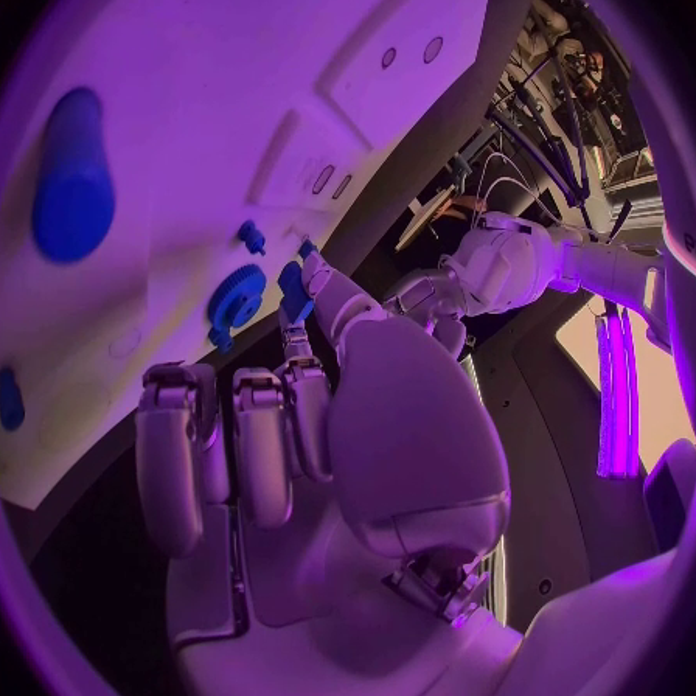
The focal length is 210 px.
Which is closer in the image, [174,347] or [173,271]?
[173,271]

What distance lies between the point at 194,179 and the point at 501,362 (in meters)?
2.747

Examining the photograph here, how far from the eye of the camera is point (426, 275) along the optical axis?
209 millimetres

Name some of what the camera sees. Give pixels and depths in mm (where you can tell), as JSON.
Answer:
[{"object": "rounded blue cylinder", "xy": [70, 179]}, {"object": "gear", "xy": [236, 302], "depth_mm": 160}]

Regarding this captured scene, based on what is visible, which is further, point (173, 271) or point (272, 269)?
point (272, 269)

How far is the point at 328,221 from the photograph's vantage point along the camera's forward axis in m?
0.232

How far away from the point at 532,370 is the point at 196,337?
2.475 meters

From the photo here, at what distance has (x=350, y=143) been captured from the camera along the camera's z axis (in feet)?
0.431

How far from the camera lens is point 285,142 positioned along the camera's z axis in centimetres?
8.8

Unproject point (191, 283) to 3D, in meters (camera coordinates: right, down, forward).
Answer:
(-0.104, -0.035, 0.114)

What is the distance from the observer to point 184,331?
13.9 centimetres

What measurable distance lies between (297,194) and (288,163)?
0.031 metres

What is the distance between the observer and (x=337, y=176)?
152mm

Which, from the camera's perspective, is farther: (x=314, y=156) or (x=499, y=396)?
(x=499, y=396)

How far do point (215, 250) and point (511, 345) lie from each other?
2.858 m

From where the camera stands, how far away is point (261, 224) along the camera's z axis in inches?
5.37

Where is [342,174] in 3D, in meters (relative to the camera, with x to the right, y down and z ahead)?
(-0.004, -0.118, 0.155)

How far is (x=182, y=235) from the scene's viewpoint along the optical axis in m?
0.082
